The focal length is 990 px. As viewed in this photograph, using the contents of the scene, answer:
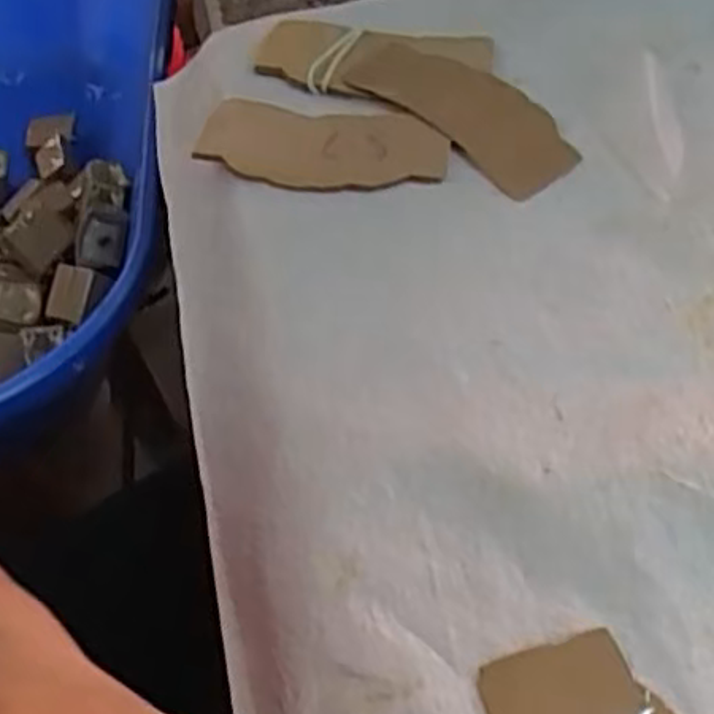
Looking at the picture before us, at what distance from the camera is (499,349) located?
0.364 m

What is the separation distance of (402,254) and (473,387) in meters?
0.073

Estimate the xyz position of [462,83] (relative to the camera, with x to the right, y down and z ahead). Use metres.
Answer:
(0.049, -0.126, 0.449)

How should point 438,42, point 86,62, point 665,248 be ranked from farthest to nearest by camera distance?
point 86,62 > point 438,42 > point 665,248

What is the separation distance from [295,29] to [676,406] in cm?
26.5

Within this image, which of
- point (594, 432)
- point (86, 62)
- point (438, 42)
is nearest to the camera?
point (594, 432)

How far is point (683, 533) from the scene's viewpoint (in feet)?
1.019

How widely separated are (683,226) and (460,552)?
0.169 m

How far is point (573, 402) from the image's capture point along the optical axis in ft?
1.121

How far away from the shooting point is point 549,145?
1.393ft

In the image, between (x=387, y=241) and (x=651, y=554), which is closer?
(x=651, y=554)

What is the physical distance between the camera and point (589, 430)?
0.333m

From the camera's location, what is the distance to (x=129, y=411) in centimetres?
111.7

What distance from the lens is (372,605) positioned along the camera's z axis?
309 millimetres

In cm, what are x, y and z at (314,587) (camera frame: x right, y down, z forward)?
(-1.3, 7.1, 31.6)

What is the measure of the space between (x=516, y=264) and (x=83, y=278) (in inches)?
12.33

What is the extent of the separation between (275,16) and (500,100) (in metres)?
0.131

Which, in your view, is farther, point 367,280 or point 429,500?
point 367,280

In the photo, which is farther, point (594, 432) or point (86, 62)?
point (86, 62)

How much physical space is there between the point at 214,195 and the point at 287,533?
17.1cm

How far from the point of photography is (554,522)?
1.036 ft

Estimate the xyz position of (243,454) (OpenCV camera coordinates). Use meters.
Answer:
(-0.041, 0.035, 0.367)

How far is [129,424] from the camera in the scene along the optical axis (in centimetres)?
111.9
